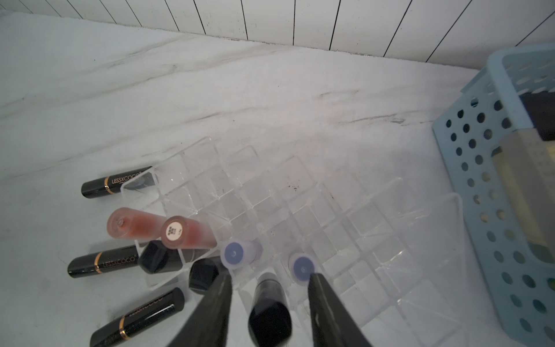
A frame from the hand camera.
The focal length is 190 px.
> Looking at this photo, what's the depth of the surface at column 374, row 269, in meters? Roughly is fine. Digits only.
0.18
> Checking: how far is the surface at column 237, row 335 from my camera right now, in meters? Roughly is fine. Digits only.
0.18
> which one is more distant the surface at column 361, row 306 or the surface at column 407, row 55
surface at column 407, row 55
